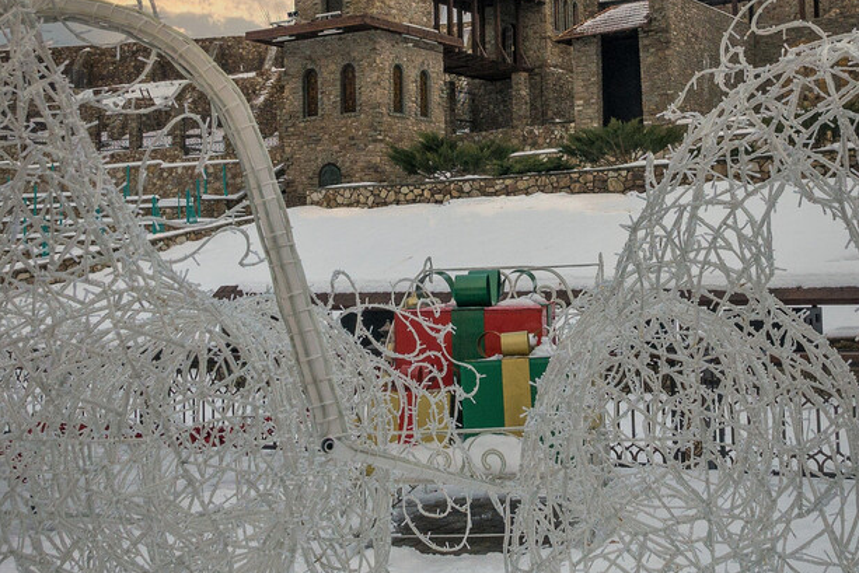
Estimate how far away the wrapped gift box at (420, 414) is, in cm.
495.3
